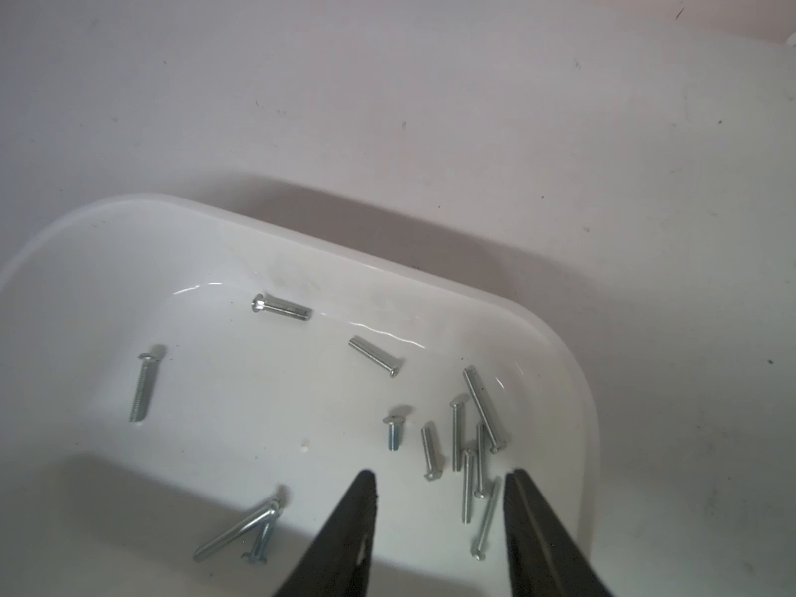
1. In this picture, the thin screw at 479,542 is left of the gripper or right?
right
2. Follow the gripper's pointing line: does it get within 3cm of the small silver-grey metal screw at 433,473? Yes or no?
no
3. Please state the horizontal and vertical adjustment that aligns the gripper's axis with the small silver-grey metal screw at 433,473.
left: 0.003m, down: 0.069m
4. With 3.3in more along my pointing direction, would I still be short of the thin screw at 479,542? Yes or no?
no
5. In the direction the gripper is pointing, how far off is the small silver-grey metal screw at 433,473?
0.056m
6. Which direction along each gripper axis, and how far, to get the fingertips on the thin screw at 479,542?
right: 0.020m, down: 0.090m, forward: 0.036m
